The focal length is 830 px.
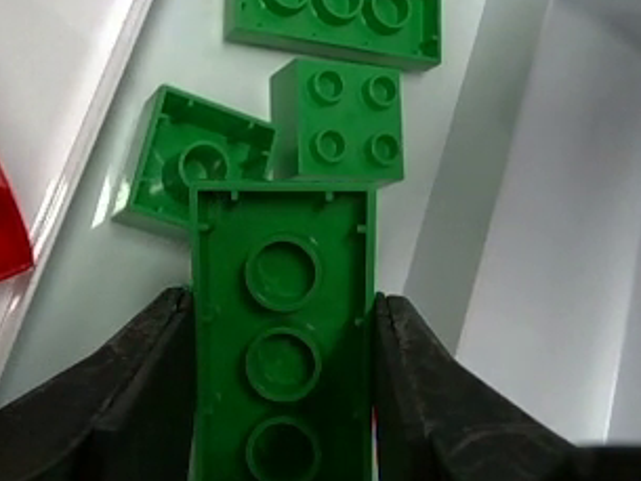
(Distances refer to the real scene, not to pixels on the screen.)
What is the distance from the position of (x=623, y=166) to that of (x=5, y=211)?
212 mm

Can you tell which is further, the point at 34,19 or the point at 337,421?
the point at 34,19

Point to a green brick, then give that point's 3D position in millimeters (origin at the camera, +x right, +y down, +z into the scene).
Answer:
(282, 316), at (-7, 13, 144)

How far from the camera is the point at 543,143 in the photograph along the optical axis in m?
0.28

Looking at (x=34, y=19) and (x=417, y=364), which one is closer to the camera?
(x=417, y=364)

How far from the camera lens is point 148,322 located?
0.410 ft

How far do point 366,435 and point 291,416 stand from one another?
0.046ft

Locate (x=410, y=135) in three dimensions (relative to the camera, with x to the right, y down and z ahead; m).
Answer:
(0.027, -0.032, 0.250)

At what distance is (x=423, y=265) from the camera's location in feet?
0.79

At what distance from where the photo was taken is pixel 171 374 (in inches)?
4.62

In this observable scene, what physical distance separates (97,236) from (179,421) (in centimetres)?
9.5

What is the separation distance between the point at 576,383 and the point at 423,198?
83 millimetres

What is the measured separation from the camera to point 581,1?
0.28 meters

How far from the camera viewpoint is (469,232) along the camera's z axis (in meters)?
0.23

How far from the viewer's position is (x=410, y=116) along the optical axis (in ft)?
0.82

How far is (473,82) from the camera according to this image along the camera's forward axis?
10.00 inches

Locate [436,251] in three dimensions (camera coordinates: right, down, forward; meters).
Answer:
(0.033, 0.003, 0.237)

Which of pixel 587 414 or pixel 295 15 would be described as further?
pixel 587 414
